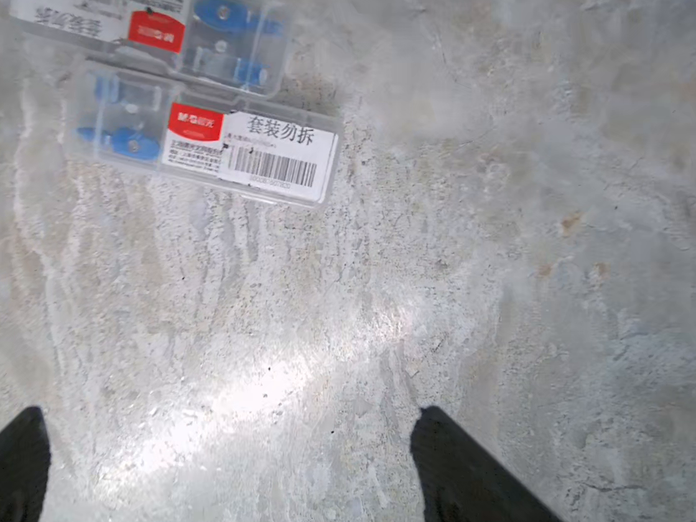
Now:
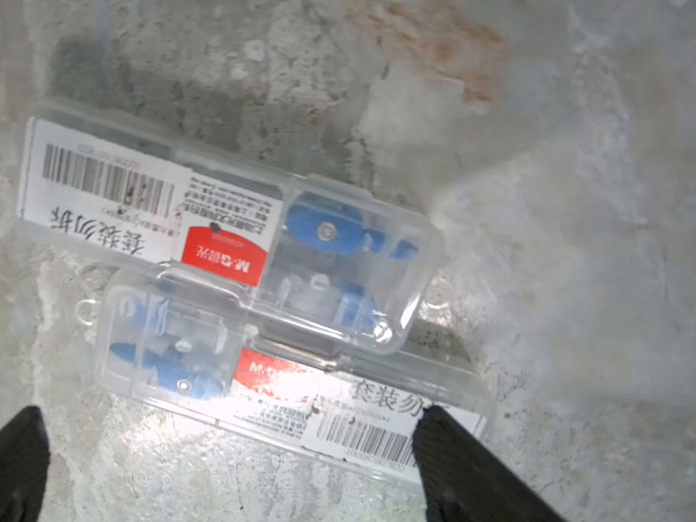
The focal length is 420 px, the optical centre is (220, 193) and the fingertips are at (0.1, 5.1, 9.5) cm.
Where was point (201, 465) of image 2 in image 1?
[150, 242]
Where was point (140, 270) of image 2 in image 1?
[99, 53]
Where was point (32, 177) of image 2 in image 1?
out of view
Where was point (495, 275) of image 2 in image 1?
[339, 55]
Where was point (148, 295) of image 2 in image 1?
[105, 70]
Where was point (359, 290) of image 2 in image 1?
[247, 54]
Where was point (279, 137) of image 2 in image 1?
out of view
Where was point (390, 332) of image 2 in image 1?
[270, 82]
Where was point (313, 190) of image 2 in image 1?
out of view
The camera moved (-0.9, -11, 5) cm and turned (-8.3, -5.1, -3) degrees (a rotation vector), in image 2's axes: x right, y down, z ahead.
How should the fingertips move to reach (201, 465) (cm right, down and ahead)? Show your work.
Same point in image 1: (150, 242)
Lens distortion: small
With the camera's turn undone = (150, 242) rotated by (8.3, 5.1, 3) degrees = (187, 178)
Shift in y = 178 − 465 = -287 px
Pixels from centre = 178 − 193 = -15 px
Depth = (focal length × move down − pixels from centre × move ahead) ÷ shift = (420 × (-11) − (-15) × 5) ÷ (-287) = (-4620 − (-75)) ÷ (-287) = -4545 ÷ (-287) = 15.8 cm
Right of the camera ≈ -0.7 cm
Down from the camera ≈ 9.6 cm
Offset = (right, down, depth) − fingertips = (-0.7, 9.6, 15.8) − (0.1, 5.1, 9.5) = (-0.8, 4.5, 6.3) cm
Would closing now pinch that exact spot? no
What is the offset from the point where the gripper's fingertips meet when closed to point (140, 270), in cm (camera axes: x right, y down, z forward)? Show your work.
Same point in image 1: (99, 53)
Lens distortion: small
With the camera's turn undone = (99, 53) rotated by (8.3, 5.1, 3) degrees = (142, -20)
Shift in y = -20 − 270 = -290 px
Pixels from centre = -20 − 193 = -213 px
Depth = (focal length × move down − pixels from centre × move ahead) ÷ shift = (420 × (-11) − (-213) × 5) ÷ (-290) = (-4620 − (-1065)) ÷ (-290) = -3555 ÷ (-290) = 12.3 cm
Right of the camera ≈ -2.3 cm
Down from the camera ≈ 2.1 cm
Offset = (right, down, depth) − fingertips = (-2.3, 2.1, 12.3) − (0.1, 5.1, 9.5) = (-2.4, -3.0, 2.8) cm
Would closing now pinch that exact spot? no
